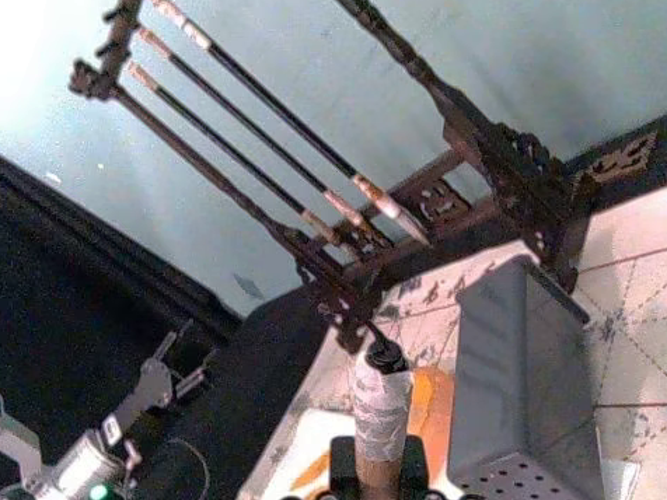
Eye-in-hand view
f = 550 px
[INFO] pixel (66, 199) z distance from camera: 110cm
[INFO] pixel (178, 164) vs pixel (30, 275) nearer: pixel (178, 164)
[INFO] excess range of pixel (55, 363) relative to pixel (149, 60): 38cm
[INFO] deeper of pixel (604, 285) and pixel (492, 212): pixel (492, 212)
